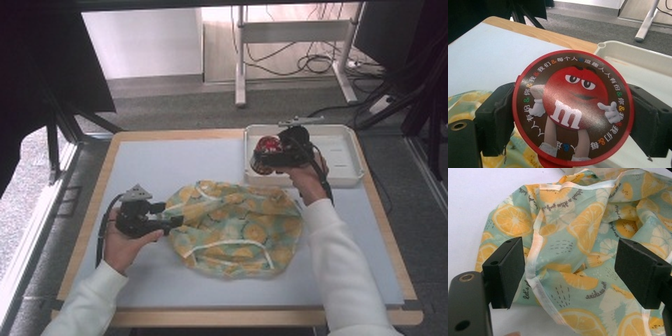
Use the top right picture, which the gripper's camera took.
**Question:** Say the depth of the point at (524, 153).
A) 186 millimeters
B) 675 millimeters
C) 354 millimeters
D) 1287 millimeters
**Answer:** A) 186 millimeters

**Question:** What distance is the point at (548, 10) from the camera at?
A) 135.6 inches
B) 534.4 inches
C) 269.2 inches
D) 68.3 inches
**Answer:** D) 68.3 inches

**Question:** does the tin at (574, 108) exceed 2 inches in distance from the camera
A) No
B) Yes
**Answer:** B) Yes

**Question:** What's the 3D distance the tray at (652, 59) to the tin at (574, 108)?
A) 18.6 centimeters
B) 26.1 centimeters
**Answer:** B) 26.1 centimeters

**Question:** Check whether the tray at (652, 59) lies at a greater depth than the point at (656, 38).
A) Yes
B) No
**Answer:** B) No

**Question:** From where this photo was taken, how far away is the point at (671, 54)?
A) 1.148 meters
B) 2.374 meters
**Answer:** A) 1.148 meters

